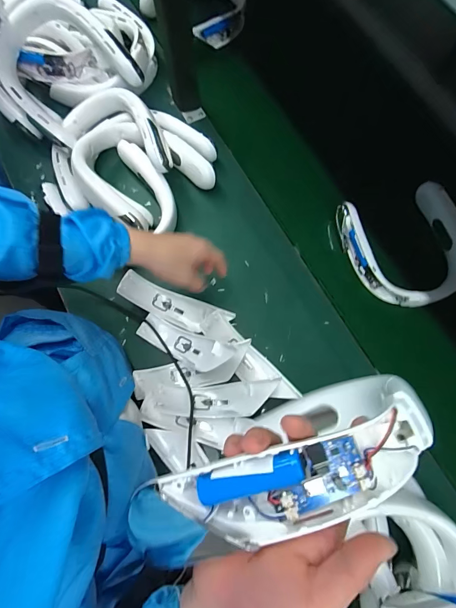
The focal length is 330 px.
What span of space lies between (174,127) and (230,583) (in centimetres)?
63.6

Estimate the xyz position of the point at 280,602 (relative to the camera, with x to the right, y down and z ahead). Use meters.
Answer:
(0.028, 0.157, 0.175)

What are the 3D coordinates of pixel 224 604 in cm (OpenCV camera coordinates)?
(-0.2, 16.9, 18.7)

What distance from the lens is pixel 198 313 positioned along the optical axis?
0.547m

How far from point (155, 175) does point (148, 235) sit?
8.76 inches

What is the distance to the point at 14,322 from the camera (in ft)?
1.333

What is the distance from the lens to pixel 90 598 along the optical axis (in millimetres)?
257

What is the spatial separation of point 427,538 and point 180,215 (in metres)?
0.584

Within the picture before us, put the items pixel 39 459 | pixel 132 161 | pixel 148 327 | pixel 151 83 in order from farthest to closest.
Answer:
pixel 151 83 → pixel 132 161 → pixel 148 327 → pixel 39 459

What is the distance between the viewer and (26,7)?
536mm

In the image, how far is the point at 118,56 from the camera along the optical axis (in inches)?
21.78

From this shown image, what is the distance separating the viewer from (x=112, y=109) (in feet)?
2.019

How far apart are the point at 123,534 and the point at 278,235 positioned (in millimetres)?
465

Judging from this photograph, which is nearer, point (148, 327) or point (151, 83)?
point (148, 327)

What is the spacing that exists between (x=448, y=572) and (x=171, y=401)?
0.383 metres

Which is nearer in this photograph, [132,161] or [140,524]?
[140,524]

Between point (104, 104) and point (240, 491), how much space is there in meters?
0.673

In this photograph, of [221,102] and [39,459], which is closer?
[39,459]

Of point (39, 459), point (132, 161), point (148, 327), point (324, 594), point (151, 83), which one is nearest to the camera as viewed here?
point (324, 594)

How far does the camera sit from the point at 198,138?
1.950 ft

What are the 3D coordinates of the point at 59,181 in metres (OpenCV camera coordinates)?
(-0.286, -0.209, 0.571)

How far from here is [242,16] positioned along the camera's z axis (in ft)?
2.385

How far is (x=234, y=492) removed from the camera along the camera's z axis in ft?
0.665
